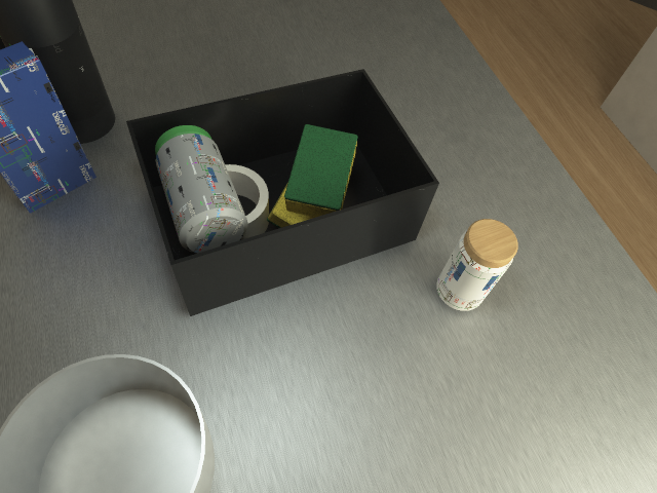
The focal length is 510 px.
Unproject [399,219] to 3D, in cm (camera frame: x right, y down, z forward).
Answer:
(8.5, -3.2, 60.0)

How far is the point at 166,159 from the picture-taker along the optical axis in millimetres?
552

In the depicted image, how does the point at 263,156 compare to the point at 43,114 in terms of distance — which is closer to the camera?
the point at 43,114

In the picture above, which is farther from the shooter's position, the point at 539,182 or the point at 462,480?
the point at 539,182

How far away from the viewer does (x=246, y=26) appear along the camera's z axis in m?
0.874

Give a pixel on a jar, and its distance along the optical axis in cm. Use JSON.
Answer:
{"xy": [476, 264], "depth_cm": 53.2}

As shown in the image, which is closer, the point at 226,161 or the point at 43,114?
the point at 43,114

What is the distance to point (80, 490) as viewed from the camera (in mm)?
484

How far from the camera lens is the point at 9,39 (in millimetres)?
571

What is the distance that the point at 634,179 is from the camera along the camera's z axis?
189.8cm

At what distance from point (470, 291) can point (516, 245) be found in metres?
0.075

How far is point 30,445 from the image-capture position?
465mm

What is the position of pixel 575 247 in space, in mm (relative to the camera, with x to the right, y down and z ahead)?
(336, 1, 683)

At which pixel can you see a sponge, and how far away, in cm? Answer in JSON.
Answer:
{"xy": [320, 172], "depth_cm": 58.6}

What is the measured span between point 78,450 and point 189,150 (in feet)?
1.054

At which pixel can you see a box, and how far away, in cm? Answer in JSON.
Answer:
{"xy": [18, 123], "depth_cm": 55.2}

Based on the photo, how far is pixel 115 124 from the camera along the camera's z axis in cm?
73.2

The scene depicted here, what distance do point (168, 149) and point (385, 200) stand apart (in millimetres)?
243

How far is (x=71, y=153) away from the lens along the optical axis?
0.626 metres

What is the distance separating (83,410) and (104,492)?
8.4 cm
